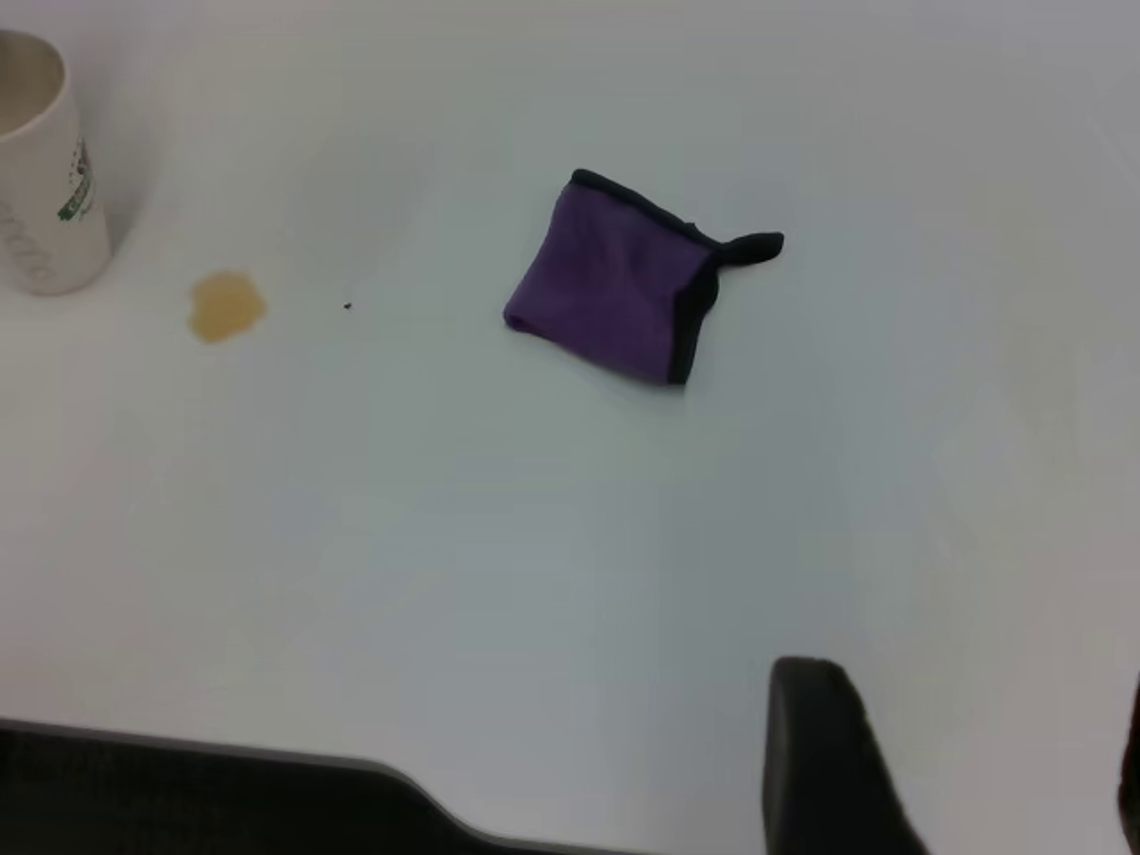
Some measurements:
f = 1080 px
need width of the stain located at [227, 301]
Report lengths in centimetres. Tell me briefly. Around 4.0 cm across.
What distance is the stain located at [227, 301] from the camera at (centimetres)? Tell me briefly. About 59.6 cm.
